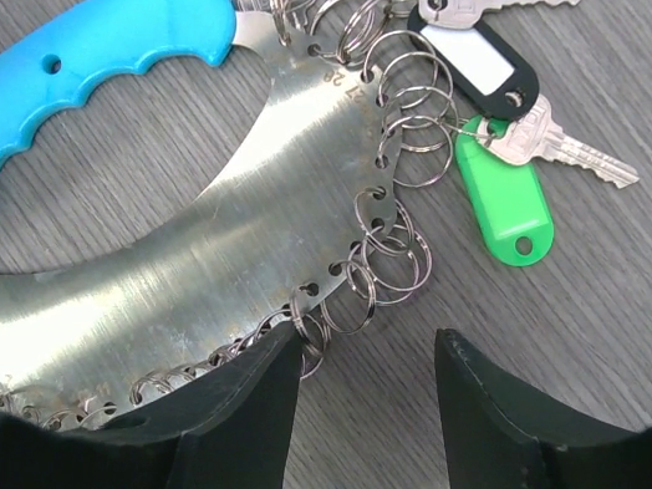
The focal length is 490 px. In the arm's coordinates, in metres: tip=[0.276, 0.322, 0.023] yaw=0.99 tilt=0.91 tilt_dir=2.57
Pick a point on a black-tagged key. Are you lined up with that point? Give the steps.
Black-tagged key: at (489, 71)
Spot straight below the gripper: (365, 339)
Offset right in the picture: about 0.037 m
Offset up in the picture: about 0.083 m
Picture right, in the arm's axes = (cos(yaw), sin(yaw)) = (cos(0.99), sin(0.99)) = (0.549, 0.836)
Picture up, in the arm's axes = (-sin(yaw), cos(yaw)) = (-0.836, 0.549)
Move = offset right * picture right + offset up * picture up = 0.037 * (0.549, 0.836) + 0.083 * (-0.836, 0.549) = (-0.049, 0.076) m
Goal = tip + move = (0.276, 0.322) + (-0.049, 0.076) = (0.227, 0.398) m
Distance to move = sqrt((-0.049)^2 + 0.076^2) = 0.090 m
Lined up (within 0.02 m)? 0.090 >= 0.02, so no
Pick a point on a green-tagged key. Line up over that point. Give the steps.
Green-tagged key: at (505, 194)
Spot straight below the gripper: (365, 339)
Offset right in the picture: about 0.042 m
Offset up in the picture: about 0.045 m
Picture right, in the arm's axes = (cos(yaw), sin(yaw)) = (cos(0.99), sin(0.99)) = (0.549, 0.836)
Picture up, in the arm's axes = (-sin(yaw), cos(yaw)) = (-0.836, 0.549)
Move = offset right * picture right + offset up * picture up = 0.042 * (0.549, 0.836) + 0.045 * (-0.836, 0.549) = (-0.015, 0.060) m
Goal = tip + move = (0.276, 0.322) + (-0.015, 0.060) = (0.261, 0.382) m
Distance to move = sqrt((-0.015)^2 + 0.060^2) = 0.062 m
Lined up to begin with (within 0.02 m)? 0.062 >= 0.02, so no
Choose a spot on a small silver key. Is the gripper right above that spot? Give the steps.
Small silver key: at (530, 138)
Spot straight below the gripper: (365, 339)
Offset right in the picture: about 0.050 m
Offset up in the picture: about 0.063 m
Picture right, in the arm's axes = (cos(yaw), sin(yaw)) = (cos(0.99), sin(0.99)) = (0.549, 0.836)
Picture up, in the arm's axes = (-sin(yaw), cos(yaw)) = (-0.836, 0.549)
Move = offset right * picture right + offset up * picture up = 0.050 * (0.549, 0.836) + 0.063 * (-0.836, 0.549) = (-0.025, 0.076) m
Goal = tip + move = (0.276, 0.322) + (-0.025, 0.076) = (0.251, 0.398) m
Distance to move = sqrt((-0.025)^2 + 0.076^2) = 0.080 m
Lined up (within 0.02 m)? 0.080 >= 0.02, so no
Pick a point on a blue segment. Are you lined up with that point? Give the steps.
Blue segment: at (130, 26)
Spot straight below the gripper: (365, 339)
Offset right in the picture: about -0.074 m
Offset up in the picture: about 0.097 m
Picture right, in the arm's axes = (cos(yaw), sin(yaw)) = (cos(0.99), sin(0.99)) = (0.549, 0.836)
Picture up, in the arm's axes = (-sin(yaw), cos(yaw)) = (-0.836, 0.549)
Move = offset right * picture right + offset up * picture up = -0.074 * (0.549, 0.836) + 0.097 * (-0.836, 0.549) = (-0.122, -0.009) m
Goal = tip + move = (0.276, 0.322) + (-0.122, -0.009) = (0.154, 0.313) m
Distance to move = sqrt((-0.122)^2 + (-0.009)^2) = 0.122 m
Lined up (within 0.02 m)? 0.122 >= 0.02, so no
